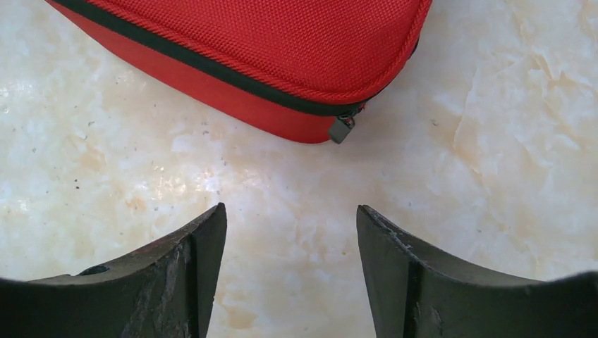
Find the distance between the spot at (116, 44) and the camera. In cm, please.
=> Maybe 20.0 cm.
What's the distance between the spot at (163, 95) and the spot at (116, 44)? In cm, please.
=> They're about 4.6 cm apart.
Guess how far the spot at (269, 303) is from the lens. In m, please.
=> Estimated at 0.218 m.
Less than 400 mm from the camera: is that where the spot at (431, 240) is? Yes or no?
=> Yes.
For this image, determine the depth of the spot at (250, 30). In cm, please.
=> Somewhere near 13.3 cm.
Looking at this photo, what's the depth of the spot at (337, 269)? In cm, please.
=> It's roughly 22.0 cm from the lens.
